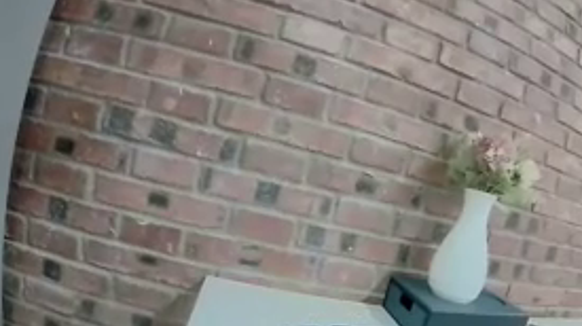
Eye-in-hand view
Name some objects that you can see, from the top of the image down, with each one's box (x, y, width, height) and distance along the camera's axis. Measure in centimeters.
flower bouquet: [428, 135, 112, 170], 52.1 cm
white vase: [428, 188, 69, 117], 54.8 cm

